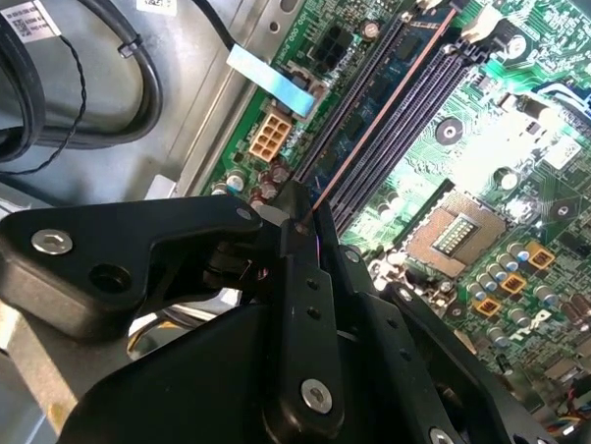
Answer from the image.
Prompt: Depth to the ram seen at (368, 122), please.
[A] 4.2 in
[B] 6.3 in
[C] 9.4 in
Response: B

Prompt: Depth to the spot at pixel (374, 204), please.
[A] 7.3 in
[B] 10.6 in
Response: A

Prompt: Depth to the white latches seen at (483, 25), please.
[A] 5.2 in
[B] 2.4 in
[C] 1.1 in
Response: A

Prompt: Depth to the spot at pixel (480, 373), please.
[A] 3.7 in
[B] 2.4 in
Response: A

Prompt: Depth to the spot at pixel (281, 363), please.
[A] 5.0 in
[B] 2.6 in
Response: B

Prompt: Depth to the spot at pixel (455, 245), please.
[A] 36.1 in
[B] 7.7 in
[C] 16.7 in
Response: B

